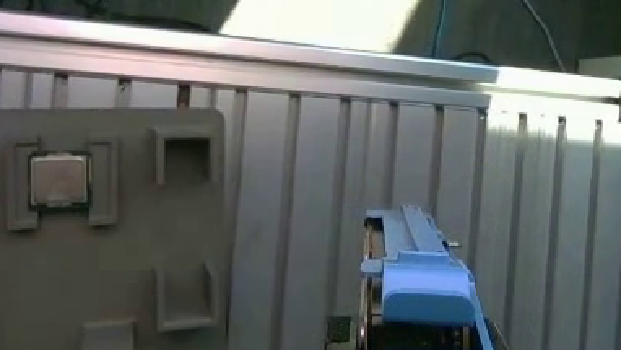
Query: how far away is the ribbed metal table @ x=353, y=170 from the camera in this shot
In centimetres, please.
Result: 50.0
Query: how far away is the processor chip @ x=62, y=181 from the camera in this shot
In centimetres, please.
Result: 40.8
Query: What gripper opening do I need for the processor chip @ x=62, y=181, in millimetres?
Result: 33
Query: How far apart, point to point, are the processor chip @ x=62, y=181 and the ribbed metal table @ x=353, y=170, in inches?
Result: 8.0
